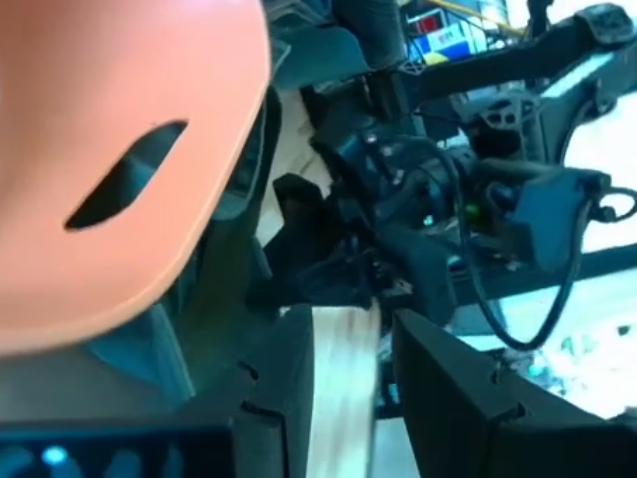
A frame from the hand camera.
(1) i need the depth for the point at [339, 41]
(Unit: m)
Solution: ~0.467 m
(2) Seen from the camera, which is farther off, the point at [16, 145] or the point at [287, 239]?
Solution: the point at [287, 239]
(3) Which sits in front relative to the camera, the point at [234, 62] or the point at [297, 257]?
Solution: the point at [234, 62]
(4) Measured from the camera, is the point at [335, 265] farther than the point at [356, 54]? Write 1 for yes and 0 for no.
Solution: 0
(5) Judging from the image, how far is the point at [16, 145] from the point at [287, 239]? (Unit: m)
Solution: ~0.176 m
(6) Give the 3D distance separating the point at [234, 62] and the point at [356, 54]. (Unit: m)
Solution: ~0.344 m
